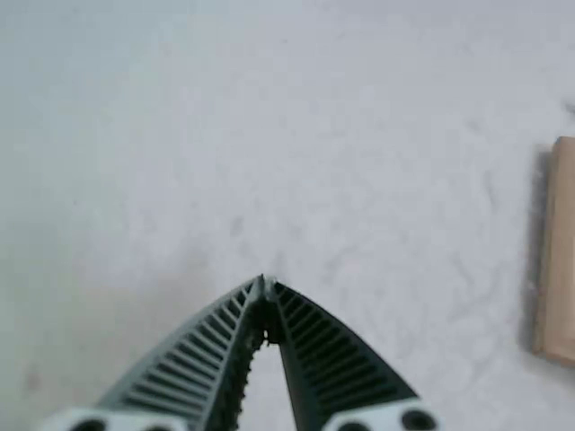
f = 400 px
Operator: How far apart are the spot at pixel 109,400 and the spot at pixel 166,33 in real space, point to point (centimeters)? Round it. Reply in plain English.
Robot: The spot at pixel 166,33 lies at a distance from the spot at pixel 109,400 of about 26 centimeters.
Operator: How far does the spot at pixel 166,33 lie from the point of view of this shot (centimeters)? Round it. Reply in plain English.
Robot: Looking through the camera, the spot at pixel 166,33 is about 28 centimeters away.
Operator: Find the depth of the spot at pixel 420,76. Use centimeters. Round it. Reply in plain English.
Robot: The spot at pixel 420,76 is at a depth of 25 centimeters.
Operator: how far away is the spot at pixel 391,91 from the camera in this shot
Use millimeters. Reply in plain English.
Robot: The distance from the camera to the spot at pixel 391,91 is 248 millimeters.
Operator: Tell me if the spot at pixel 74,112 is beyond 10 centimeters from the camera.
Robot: Yes.
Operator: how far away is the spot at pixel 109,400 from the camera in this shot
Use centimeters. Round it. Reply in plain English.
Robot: The spot at pixel 109,400 lies at roughly 8 centimeters from the camera.
